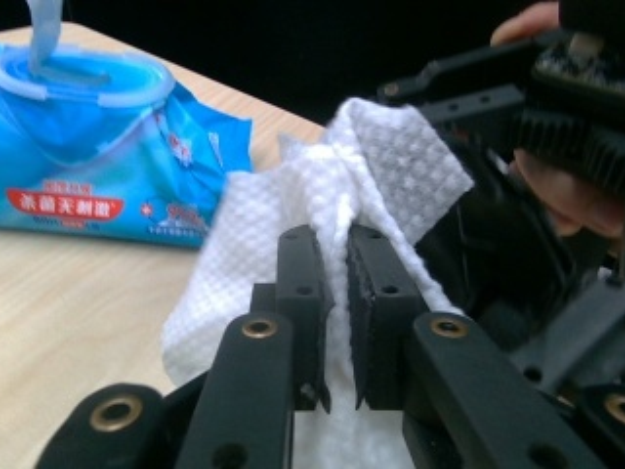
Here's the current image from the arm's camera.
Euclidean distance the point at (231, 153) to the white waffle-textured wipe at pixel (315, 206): 0.212 meters
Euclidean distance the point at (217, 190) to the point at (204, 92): 0.221 meters
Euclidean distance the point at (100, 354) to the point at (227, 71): 0.956 meters
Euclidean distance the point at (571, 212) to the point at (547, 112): 0.035 meters
